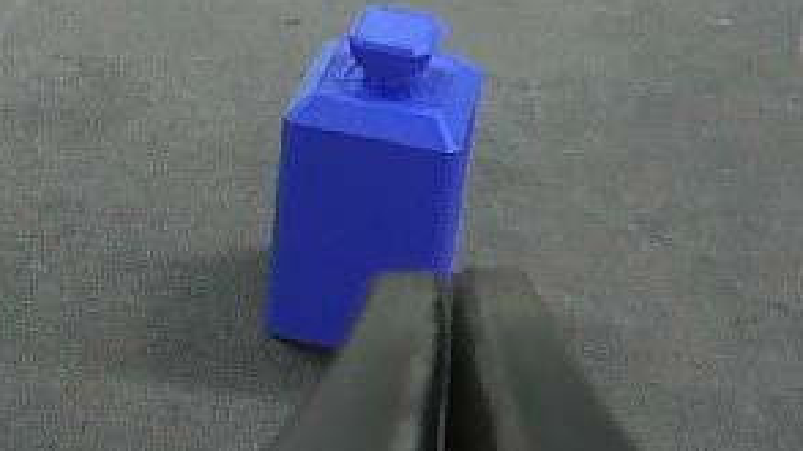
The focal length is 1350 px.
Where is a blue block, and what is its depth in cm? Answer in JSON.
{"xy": [375, 200], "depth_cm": 33.5}
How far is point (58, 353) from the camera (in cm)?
34.6
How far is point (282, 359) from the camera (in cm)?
35.4
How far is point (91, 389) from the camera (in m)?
0.336
